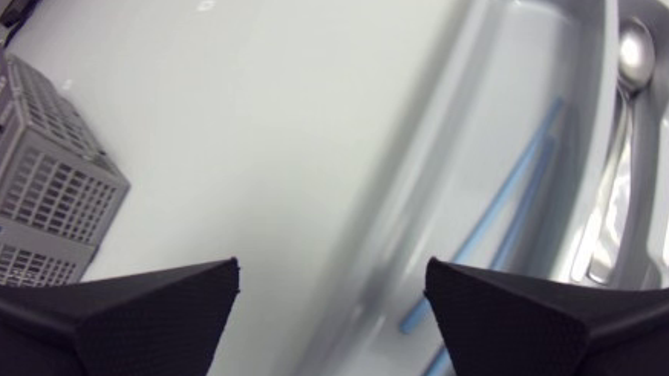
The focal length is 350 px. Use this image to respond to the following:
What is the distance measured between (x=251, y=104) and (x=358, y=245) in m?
0.133

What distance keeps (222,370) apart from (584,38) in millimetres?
337

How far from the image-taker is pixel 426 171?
0.528 ft

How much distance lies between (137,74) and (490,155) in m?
0.336

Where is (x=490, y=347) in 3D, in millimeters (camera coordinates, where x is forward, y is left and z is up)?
(68, -36, -37)

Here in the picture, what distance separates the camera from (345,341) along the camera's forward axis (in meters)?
0.157

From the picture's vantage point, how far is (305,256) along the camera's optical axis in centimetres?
20.3

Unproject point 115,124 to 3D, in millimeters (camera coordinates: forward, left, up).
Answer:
(290, 216, 61)

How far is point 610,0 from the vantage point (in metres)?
0.146

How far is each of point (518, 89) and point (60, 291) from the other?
0.813 feet

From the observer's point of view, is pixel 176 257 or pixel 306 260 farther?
pixel 176 257

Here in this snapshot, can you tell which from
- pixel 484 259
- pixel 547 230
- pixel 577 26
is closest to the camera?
pixel 547 230

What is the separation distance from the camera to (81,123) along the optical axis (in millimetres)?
290

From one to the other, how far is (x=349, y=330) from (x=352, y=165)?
0.330 feet

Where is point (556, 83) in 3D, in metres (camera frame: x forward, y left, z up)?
(0.197, -0.153, 0.071)

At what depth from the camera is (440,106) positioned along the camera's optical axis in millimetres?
157

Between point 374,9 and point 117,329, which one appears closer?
point 117,329

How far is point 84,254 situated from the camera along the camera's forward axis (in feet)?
0.740

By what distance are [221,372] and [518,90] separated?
10.45 inches

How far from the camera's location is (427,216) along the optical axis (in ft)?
0.619

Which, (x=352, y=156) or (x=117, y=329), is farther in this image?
(x=352, y=156)

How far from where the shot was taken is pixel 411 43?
0.235m

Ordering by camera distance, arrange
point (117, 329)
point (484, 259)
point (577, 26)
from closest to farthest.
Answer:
point (117, 329)
point (484, 259)
point (577, 26)
